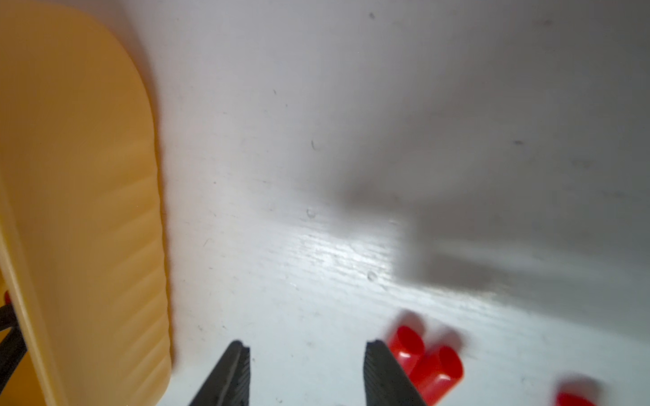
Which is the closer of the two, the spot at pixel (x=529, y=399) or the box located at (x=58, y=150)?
It looks like the box located at (x=58, y=150) is nearer.

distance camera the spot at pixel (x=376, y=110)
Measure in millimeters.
96 millimeters or so.

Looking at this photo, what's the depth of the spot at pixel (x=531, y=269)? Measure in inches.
About 3.8 inches.

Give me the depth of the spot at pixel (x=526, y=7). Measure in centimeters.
About 7.5 centimeters.

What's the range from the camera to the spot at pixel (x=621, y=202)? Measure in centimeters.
It's 8.4 centimeters away.

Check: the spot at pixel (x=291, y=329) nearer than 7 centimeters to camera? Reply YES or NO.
NO

